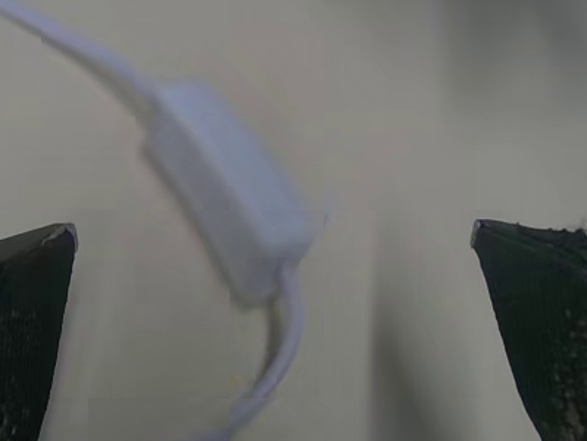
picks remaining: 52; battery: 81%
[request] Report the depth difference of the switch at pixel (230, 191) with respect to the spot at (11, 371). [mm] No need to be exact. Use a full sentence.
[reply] Along the optical axis, the switch at pixel (230, 191) lies beyond the spot at (11, 371) by 52 mm.
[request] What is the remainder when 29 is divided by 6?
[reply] 5
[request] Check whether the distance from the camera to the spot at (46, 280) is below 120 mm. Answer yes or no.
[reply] yes
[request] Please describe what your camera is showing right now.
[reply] A white, box-shaped piece with a cord coming out of each end lies on a pale surface, between two dark gripper fingers.
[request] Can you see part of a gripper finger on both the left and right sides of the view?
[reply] Yes, on both sides.
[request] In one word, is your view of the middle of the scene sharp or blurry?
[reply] Blurry
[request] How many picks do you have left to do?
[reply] 52 picks
